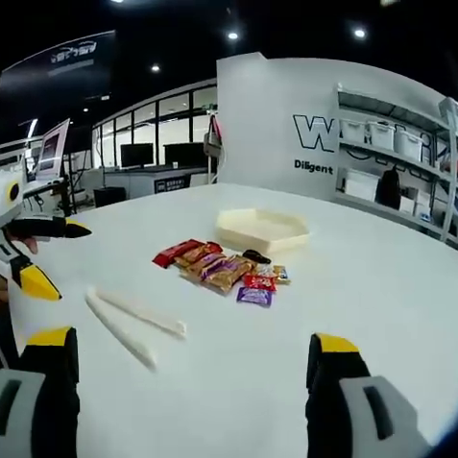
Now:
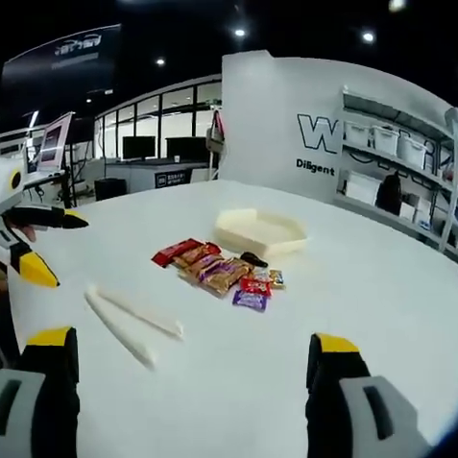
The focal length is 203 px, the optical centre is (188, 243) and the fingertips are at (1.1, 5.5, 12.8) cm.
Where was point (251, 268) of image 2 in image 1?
[253, 265]
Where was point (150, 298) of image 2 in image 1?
[151, 298]
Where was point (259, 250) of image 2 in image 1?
[262, 247]
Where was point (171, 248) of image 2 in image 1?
[172, 248]
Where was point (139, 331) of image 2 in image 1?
[140, 331]
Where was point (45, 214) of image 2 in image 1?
[47, 224]
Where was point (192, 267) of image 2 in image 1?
[194, 266]
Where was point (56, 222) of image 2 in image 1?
[58, 232]
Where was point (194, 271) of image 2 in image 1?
[196, 270]
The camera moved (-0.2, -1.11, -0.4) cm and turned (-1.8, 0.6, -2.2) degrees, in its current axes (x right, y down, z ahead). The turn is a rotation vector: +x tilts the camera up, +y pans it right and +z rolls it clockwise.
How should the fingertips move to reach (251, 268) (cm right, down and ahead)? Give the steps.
Match in image 1: (253, 265)
Lens distortion: small
Without the rotation = (253, 265) rotated by (1.8, -0.6, 2.2) degrees = (250, 261)
Parallax in y = 261 − 268 = -7 px, too small to triangulate
Depth ≈ 29.4 cm
Right of the camera ≈ 9.4 cm
Down from the camera ≈ 3.8 cm
From the fingertips = (right, down, depth) − fingertips = (9.4, 3.8, 29.4) − (1.1, 5.5, 12.8) = (8.3, -1.7, 16.6) cm
Between the fingers? no
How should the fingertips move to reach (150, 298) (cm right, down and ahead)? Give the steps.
Match in image 1: (151, 298)
Lens distortion: small
Without the rotation = (151, 298) rotated by (1.8, -0.6, 2.2) degrees = (147, 290)
Parallax in y = 290 − 298 = -8 px, too small to triangulate
Depth ≈ 24.8 cm
Right of the camera ≈ -4.9 cm
Down from the camera ≈ 7.0 cm
From the fingertips = (right, down, depth) − fingertips = (-4.9, 7.0, 24.8) − (1.1, 5.5, 12.8) = (-6.0, 1.5, 12.0) cm
Between the fingers? no
